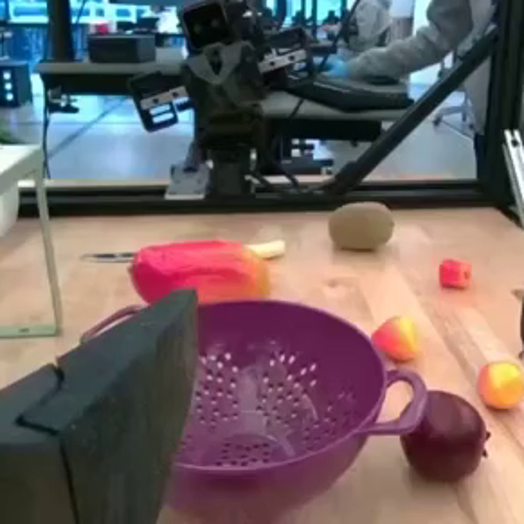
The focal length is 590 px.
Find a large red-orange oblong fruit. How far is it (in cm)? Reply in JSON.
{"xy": [216, 269], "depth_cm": 49.2}
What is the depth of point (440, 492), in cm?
31.4
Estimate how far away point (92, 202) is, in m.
0.750
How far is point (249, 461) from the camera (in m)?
0.328
